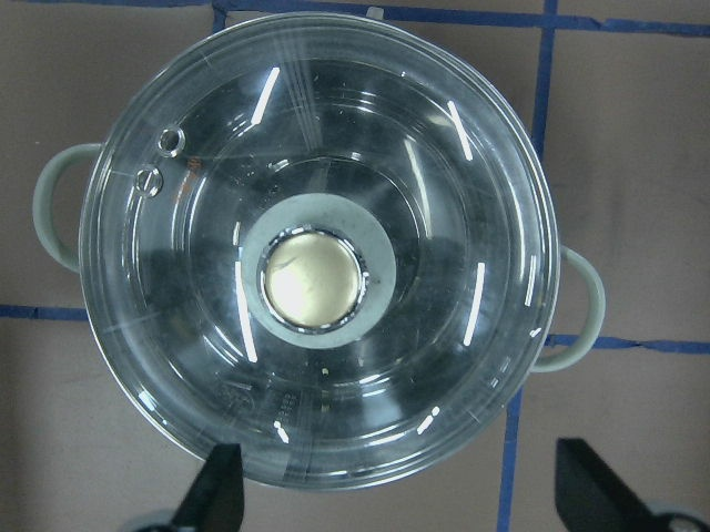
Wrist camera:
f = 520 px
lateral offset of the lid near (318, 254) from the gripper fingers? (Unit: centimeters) Close to 2.7 cm left.
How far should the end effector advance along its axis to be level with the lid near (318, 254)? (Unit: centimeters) It's 4.6 cm.
